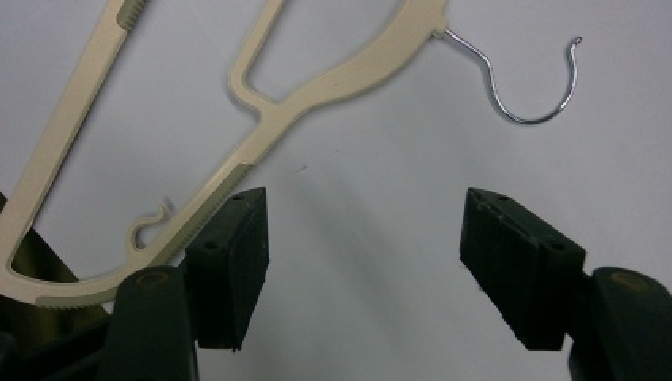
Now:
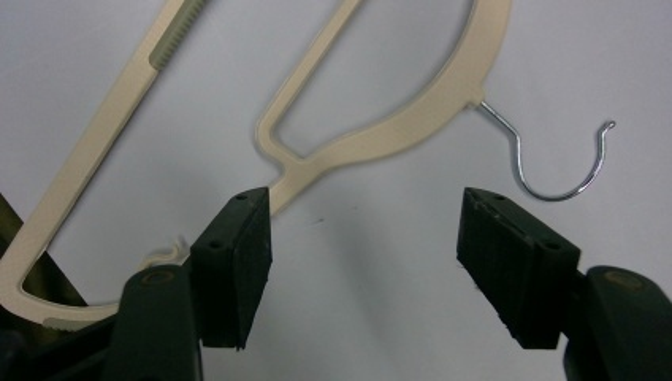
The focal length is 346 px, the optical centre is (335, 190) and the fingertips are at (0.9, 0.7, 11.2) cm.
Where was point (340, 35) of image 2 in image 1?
out of view
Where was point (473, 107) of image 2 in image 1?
[438, 35]
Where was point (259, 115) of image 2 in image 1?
[229, 63]
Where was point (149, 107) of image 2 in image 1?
[124, 65]
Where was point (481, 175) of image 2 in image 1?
[457, 106]
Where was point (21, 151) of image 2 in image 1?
out of view
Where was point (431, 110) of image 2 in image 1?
[398, 42]
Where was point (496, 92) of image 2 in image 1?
[458, 18]
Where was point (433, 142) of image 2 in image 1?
[405, 74]
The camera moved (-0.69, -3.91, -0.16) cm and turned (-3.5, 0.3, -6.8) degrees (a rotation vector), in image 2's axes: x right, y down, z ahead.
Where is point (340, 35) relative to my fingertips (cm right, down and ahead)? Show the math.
In image 1: out of view, so can't triangulate
Depth ≈ 15.4 cm
Right of the camera = (x − centre x) × depth / focal length = (340 − 335) × 15.4 / 346 = 0.2 cm
Down from the camera = (y − centre y) × depth / focal length = (35 − 190) × 15.4 / 346 = -6.9 cm
From the fingertips = (right, down, depth) − fingertips = (0.2, -6.9, 15.4) − (0.9, 0.7, 11.2) = (-0.7, -7.6, 4.2) cm
Is that point where the fingertips would close? no
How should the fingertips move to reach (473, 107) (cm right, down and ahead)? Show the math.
In image 1: (438, 35)
Lens distortion: small
Without the rotation = (438, 35) rotated by (3.5, -0.3, 6.8) degrees = (458, 23)
Shift in y = 23 − 107 = -84 px
Pixels from centre = 23 − 190 = -167 px
Depth = (focal length × move down − pixels from centre × move ahead) / shift = (346 × (-3.91) − (-167) × (-0.16)) / (-84) = (-1352.86 − 26.72) / (-84) = -1379.58 / (-84) = 16.4 cm
Right of the camera = (x − centre x) × depth / focal length = (473 − 335) × 16.4 / 346 = 6.5 cm
Down from the camera = (y − centre y) × depth / focal length = (107 − 190) × 16.4 / 346 = -3.9 cm
From the fingertips = (right, down, depth) − fingertips = (6.5, -3.9, 16.4) − (0.9, 0.7, 11.2) = (5.6, -4.6, 5.2) cm
Is that point where the fingertips would close? no
